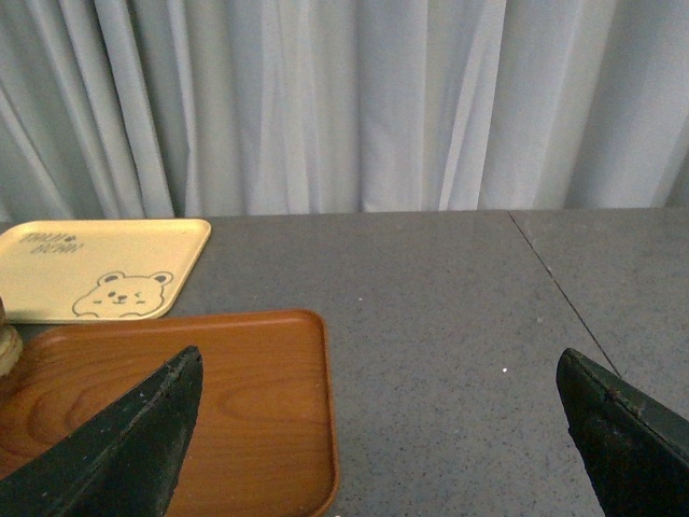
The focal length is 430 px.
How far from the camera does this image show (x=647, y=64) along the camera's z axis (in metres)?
0.564

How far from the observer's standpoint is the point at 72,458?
65 mm

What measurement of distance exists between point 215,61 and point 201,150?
0.127 m

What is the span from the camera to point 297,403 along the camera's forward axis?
37.9 centimetres

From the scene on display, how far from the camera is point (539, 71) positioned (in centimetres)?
55.4

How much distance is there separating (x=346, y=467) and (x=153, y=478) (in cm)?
28.0

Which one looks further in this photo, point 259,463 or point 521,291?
point 521,291

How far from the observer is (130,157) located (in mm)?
641

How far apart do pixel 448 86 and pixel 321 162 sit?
0.682 ft

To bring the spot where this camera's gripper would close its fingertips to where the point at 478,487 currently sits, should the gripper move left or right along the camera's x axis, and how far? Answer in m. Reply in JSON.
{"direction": "right", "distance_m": 0.092}

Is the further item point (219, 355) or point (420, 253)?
point (420, 253)

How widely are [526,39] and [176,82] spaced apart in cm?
46.4

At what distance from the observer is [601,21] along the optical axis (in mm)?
552

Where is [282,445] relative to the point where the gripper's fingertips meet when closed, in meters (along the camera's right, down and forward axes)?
(-0.058, 0.124, 0.245)

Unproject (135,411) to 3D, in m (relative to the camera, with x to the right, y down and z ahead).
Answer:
(-0.037, 0.026, 0.075)

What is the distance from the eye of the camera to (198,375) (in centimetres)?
9.8

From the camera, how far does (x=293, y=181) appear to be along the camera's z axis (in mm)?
653

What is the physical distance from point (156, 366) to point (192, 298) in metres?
0.110

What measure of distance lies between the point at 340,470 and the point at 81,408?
0.785ft

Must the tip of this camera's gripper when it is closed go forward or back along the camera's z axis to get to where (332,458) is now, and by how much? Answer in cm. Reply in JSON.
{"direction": "forward", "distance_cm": 23.5}

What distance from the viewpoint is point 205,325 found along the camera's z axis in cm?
46.5

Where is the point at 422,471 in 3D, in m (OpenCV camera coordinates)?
(0.060, 0.159, 0.327)

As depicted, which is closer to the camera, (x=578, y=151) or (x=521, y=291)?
(x=521, y=291)

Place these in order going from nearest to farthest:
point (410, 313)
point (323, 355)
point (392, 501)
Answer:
point (392, 501), point (323, 355), point (410, 313)

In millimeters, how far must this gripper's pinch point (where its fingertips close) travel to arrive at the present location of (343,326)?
368

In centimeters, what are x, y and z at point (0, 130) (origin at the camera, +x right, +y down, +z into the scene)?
(-48.8, -18.8, 60.3)

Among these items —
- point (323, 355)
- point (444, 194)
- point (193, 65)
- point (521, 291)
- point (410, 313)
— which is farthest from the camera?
point (444, 194)
